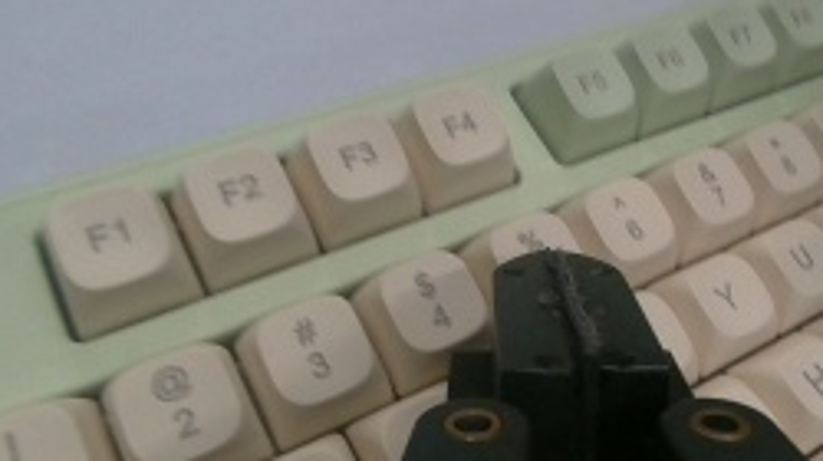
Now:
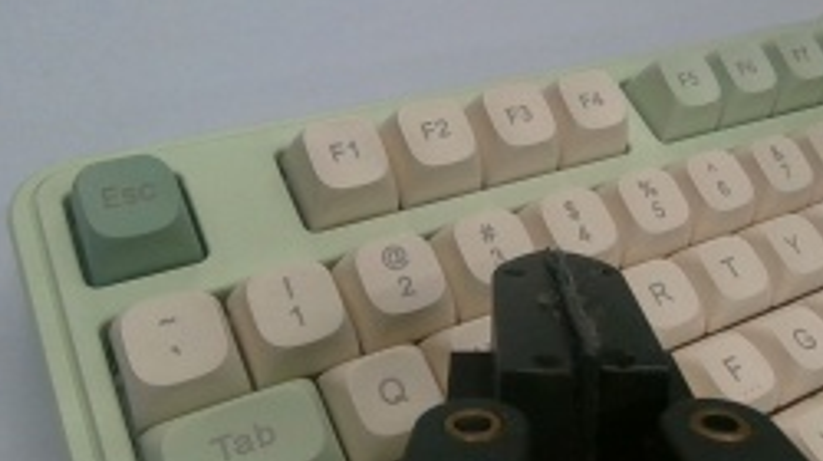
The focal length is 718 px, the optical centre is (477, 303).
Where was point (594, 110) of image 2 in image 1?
[463, 138]
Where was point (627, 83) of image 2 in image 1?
[519, 89]
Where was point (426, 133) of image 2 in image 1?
[226, 196]
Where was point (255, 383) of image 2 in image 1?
out of view
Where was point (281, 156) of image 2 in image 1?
[43, 236]
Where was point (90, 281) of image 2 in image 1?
out of view
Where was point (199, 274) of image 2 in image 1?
out of view
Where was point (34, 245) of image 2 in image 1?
out of view
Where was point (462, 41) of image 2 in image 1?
[343, 31]
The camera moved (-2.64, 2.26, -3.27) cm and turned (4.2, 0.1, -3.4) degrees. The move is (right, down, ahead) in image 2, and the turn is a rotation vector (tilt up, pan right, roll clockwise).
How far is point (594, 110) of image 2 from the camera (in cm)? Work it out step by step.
Match in image 1: (463, 138)
Lens distortion: small
With the camera's turn undone = (463, 138) rotated by (-4.2, -0.1, 3.4) degrees = (470, 192)
Disparity in x = 470 − 594 = -124 px
Pixels from centre = 470 − 477 = -7 px
Depth = (focal length × move right − pixels from centre × move ahead) ÷ disparity = (718 × (-2.64) − (-7) × (-3.27)) ÷ (-124) = (-1895.52 − 22.89) ÷ (-124) = -1918.41 ÷ (-124) = 15.5 cm
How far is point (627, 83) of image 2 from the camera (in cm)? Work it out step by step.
Match in image 1: (519, 89)
Lens distortion: small
With the camera's turn undone = (519, 89) rotated by (-4.2, -0.1, 3.4) degrees = (528, 148)
Disparity in x = 528 − 627 = -99 px
Pixels from centre = 528 − 477 = 51 px
Depth = (focal length × move right − pixels from centre × move ahead) ÷ disparity = (718 × (-2.64) − 51 × (-3.27)) ÷ (-99) = (-1895.52 − (-166.77)) ÷ (-99) = -1728.75 ÷ (-99) = 17.5 cm
